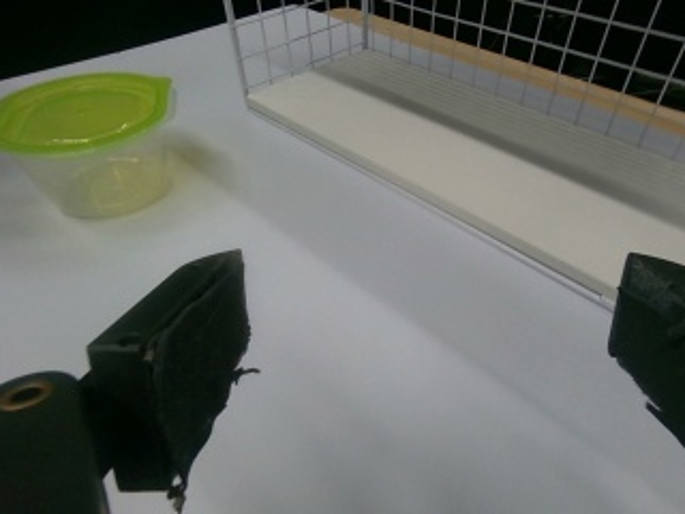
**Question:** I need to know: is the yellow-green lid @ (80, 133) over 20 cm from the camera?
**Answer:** Yes.

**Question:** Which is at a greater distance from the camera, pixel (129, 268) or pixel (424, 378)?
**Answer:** Pixel (129, 268).

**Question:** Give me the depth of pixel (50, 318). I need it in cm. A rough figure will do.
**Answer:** Around 26 cm.

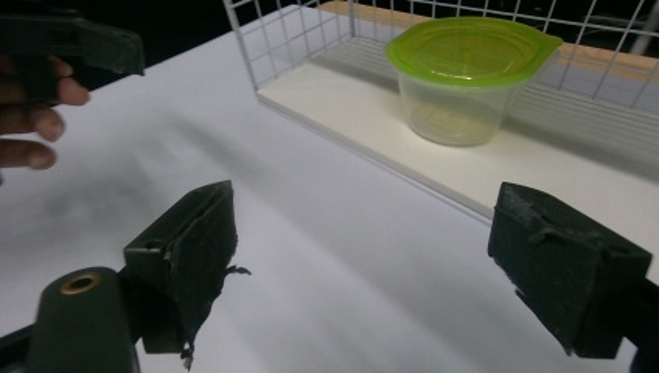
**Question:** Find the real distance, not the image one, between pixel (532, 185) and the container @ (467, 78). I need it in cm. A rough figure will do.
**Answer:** Around 8 cm.

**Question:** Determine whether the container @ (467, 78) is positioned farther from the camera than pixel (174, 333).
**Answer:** Yes.

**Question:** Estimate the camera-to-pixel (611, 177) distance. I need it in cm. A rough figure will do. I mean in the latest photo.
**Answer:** Around 21 cm.

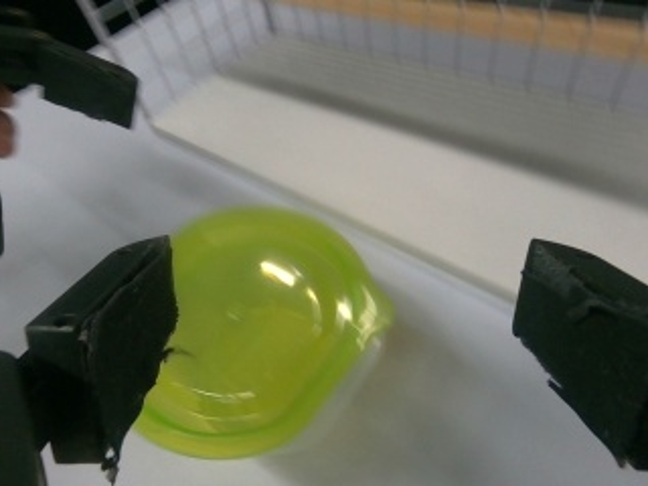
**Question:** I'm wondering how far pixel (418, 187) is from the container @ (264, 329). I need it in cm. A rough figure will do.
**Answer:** Around 14 cm.

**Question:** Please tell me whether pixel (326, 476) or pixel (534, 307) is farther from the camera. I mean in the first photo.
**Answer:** Pixel (534, 307).

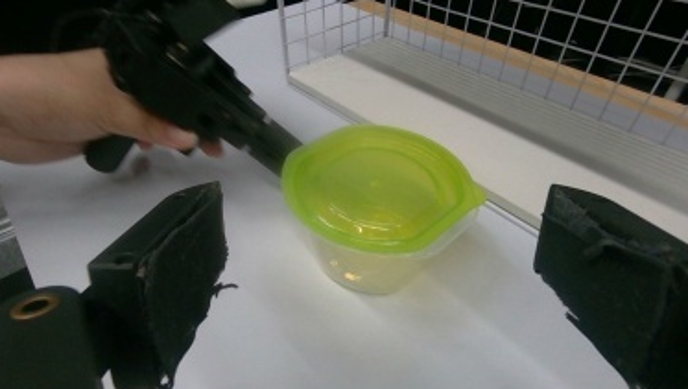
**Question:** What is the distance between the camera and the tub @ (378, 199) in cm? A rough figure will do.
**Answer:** Around 22 cm.

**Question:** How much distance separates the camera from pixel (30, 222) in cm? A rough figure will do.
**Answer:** Around 29 cm.

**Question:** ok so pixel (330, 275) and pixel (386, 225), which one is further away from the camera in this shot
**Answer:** Pixel (330, 275).

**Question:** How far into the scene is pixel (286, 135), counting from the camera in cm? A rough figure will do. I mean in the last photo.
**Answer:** Around 28 cm.

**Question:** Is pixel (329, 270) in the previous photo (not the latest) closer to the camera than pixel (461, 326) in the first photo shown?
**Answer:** Yes.

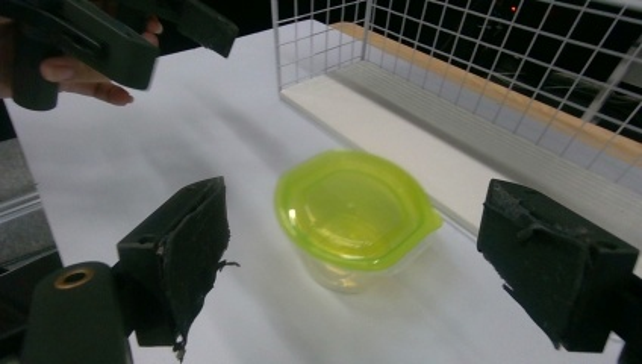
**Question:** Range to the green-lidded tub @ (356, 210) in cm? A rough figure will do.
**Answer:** Around 23 cm.

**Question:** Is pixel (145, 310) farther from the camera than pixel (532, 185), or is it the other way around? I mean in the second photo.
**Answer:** Pixel (532, 185).

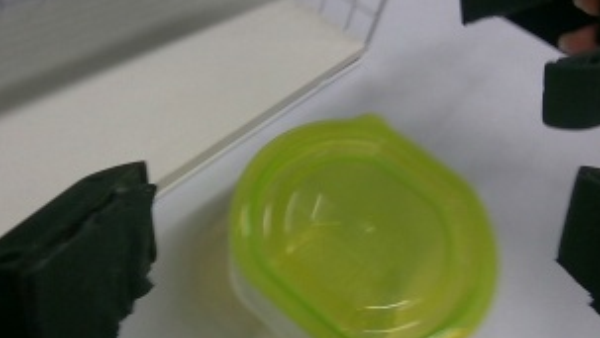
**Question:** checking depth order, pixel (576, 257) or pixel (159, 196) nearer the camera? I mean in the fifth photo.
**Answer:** Pixel (576, 257).

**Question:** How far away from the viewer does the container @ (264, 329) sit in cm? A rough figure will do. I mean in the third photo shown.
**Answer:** Around 16 cm.

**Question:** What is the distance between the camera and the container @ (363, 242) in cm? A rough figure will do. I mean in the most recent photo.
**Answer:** Around 16 cm.

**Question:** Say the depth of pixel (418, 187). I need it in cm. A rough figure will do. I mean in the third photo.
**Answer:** Around 26 cm.

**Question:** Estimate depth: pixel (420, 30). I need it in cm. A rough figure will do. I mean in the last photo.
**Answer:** Around 38 cm.

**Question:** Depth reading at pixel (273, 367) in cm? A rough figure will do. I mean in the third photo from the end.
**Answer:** Around 21 cm.

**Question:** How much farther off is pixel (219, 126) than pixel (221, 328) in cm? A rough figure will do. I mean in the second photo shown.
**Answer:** Around 15 cm.

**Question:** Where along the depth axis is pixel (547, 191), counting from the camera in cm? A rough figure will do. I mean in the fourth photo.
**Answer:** Around 29 cm.

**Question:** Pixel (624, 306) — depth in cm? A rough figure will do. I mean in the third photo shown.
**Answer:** Around 7 cm.

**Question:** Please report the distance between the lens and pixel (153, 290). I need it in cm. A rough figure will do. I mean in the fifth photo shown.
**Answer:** Around 7 cm.

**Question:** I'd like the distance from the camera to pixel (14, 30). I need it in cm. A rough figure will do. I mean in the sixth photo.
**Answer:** Around 25 cm.

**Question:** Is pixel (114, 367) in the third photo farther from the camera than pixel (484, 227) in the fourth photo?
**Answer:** No.

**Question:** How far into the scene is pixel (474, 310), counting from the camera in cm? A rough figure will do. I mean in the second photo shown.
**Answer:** Around 18 cm.

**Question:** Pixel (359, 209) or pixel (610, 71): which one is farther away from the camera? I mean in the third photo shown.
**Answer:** Pixel (610, 71).

